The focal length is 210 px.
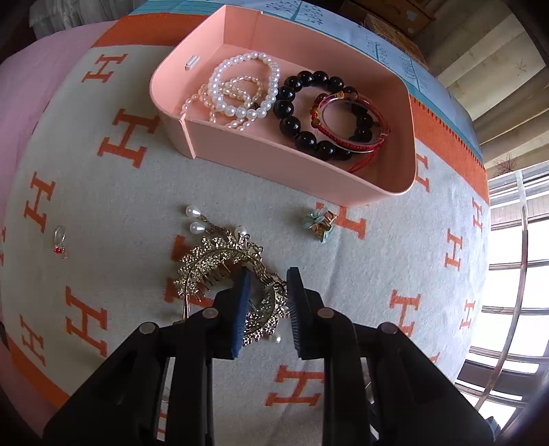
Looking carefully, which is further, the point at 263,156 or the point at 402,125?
the point at 402,125

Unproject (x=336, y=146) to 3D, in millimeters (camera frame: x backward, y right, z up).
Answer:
(-144, 50, 51)

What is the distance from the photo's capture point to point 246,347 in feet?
0.403

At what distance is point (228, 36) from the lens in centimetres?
14.4

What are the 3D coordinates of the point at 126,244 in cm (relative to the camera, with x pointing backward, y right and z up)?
(-11.8, -9.6, -2.0)

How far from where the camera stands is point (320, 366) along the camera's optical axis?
13.0cm

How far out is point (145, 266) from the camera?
0.118 m

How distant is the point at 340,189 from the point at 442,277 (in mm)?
176

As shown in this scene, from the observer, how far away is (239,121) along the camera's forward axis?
0.140 m

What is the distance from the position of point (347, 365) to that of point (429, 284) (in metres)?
0.180

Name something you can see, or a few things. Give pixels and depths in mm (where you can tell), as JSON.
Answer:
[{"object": "gold leaf-shaped hair comb", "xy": [219, 264], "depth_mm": 126}, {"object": "blue flower brooch", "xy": [319, 223], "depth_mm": 135}, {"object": "red-stone ring", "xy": [60, 240]}, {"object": "white pearl bracelet", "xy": [240, 86]}, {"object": "pink box", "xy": [343, 178], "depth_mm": 109}, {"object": "red bangle", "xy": [349, 124]}]

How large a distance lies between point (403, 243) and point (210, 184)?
0.548 ft

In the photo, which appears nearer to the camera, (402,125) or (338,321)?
(338,321)

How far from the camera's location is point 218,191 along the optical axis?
13.6 centimetres

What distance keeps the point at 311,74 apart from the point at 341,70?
0.036 meters

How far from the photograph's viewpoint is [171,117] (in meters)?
0.088

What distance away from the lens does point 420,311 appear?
0.155m

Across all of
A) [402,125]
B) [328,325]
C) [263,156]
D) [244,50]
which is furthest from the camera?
[244,50]
